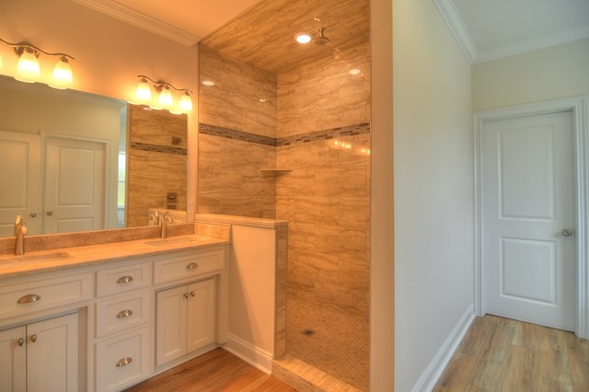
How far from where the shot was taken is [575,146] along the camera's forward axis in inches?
101

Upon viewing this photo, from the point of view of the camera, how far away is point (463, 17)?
7.78 ft

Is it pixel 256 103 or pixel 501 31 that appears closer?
pixel 501 31

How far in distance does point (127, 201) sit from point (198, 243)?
74cm

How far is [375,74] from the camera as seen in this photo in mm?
1473

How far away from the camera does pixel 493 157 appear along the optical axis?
9.87 feet

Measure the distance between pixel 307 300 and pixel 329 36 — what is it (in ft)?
9.26

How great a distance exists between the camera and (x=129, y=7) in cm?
225

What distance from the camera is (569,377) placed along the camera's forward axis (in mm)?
2010

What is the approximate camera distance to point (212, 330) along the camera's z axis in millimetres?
2262

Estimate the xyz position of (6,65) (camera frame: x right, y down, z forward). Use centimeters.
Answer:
(-187, -85, 183)

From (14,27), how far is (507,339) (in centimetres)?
451

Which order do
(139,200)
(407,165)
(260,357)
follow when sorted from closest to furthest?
1. (407,165)
2. (260,357)
3. (139,200)

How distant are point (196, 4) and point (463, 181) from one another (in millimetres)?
2838

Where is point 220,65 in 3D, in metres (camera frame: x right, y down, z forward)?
(-0.78, -1.37, 2.95)

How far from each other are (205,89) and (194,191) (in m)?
1.04

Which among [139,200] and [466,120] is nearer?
[139,200]

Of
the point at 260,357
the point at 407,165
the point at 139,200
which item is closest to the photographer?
the point at 407,165

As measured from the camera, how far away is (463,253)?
2.70m

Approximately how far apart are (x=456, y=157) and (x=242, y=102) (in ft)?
7.43

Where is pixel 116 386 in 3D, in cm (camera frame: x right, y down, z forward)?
(-110, 118, 174)

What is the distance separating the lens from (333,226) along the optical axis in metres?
3.06

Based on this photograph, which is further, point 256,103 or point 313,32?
point 256,103
